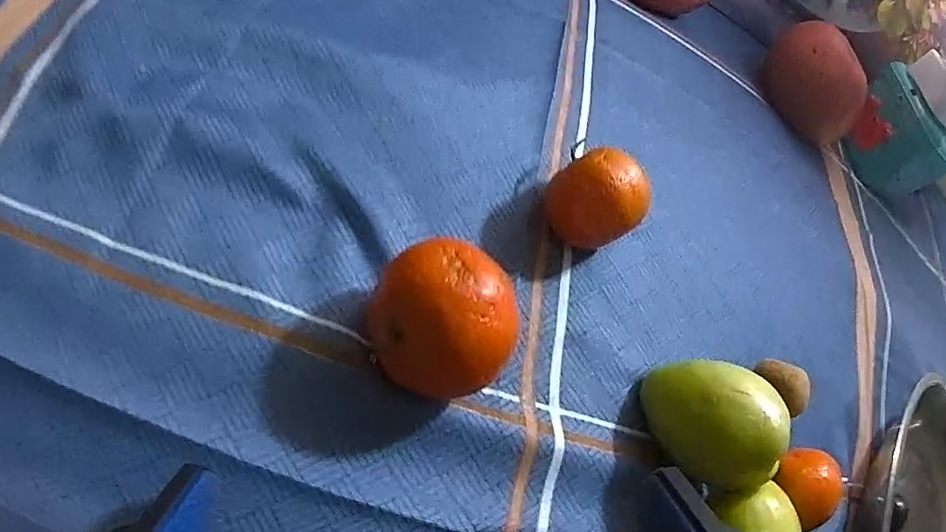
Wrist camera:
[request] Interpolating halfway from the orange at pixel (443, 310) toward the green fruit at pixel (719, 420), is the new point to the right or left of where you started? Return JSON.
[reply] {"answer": "right"}
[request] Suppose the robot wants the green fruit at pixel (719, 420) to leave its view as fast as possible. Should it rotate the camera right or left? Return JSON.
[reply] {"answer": "left"}
